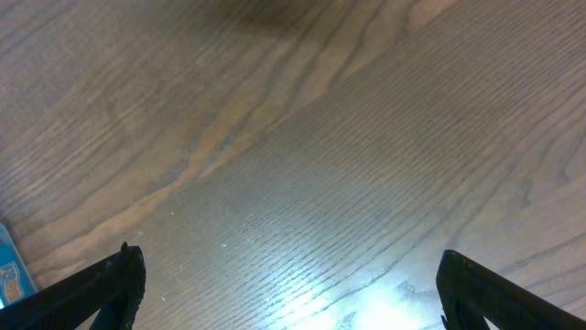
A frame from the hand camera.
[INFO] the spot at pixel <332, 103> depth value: 26 centimetres.
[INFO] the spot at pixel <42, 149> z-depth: 27 centimetres.
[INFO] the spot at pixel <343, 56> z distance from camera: 25 centimetres.
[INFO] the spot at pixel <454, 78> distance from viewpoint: 25 centimetres.
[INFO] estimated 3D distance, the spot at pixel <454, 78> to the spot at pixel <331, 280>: 21 centimetres.
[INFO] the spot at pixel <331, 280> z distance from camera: 27 centimetres.
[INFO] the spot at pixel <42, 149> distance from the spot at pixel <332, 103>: 27 centimetres.
